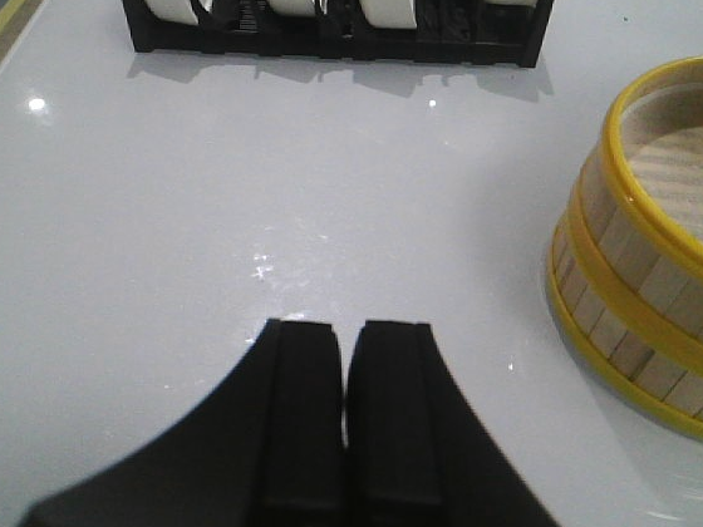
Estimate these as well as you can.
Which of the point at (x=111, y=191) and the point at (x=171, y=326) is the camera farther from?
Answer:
The point at (x=111, y=191)
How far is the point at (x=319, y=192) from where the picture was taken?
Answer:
49.2 centimeters
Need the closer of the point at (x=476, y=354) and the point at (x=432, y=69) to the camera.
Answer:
The point at (x=476, y=354)
